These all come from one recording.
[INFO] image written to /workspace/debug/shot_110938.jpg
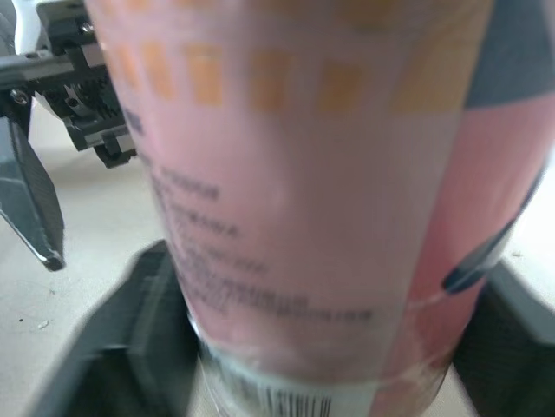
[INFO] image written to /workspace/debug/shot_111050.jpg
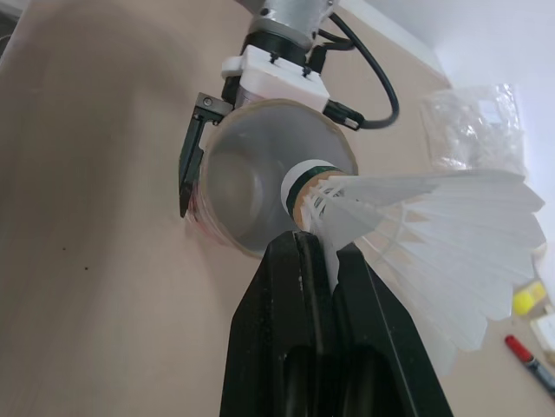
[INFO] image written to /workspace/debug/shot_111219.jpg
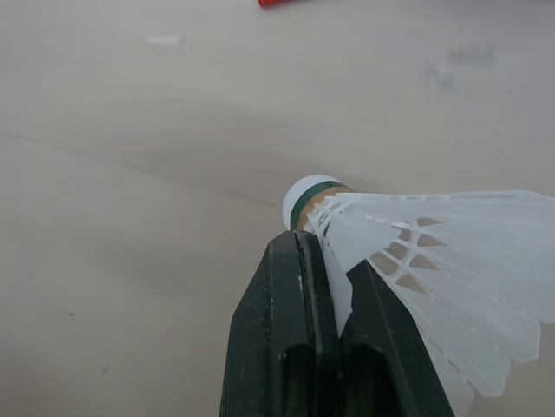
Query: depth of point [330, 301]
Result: Around 6.5 cm.
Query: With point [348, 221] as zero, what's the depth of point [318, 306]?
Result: Around -2.4 cm.
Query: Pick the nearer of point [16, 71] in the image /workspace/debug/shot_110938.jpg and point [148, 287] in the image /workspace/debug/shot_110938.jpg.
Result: Point [148, 287] in the image /workspace/debug/shot_110938.jpg.
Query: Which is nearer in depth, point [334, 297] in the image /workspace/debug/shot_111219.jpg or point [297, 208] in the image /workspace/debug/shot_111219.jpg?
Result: Point [334, 297] in the image /workspace/debug/shot_111219.jpg.
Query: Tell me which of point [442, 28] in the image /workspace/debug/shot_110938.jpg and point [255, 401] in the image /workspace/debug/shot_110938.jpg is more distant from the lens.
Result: Point [255, 401] in the image /workspace/debug/shot_110938.jpg.
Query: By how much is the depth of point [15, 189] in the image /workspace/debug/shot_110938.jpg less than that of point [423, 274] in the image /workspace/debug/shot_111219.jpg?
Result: 2.6 cm.
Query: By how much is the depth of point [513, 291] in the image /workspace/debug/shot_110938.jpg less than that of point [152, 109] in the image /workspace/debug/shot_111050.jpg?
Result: 22.9 cm.
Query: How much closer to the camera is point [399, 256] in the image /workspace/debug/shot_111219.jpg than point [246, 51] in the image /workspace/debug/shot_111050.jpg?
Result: 8.8 cm.
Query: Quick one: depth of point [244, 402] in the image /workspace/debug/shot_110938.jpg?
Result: Around 6.2 cm.
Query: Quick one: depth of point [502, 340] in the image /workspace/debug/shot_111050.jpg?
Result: Around 45.5 cm.
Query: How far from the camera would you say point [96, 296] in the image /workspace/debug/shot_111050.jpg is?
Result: Around 20.5 cm.
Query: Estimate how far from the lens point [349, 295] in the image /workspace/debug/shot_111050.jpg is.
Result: Around 6.2 cm.
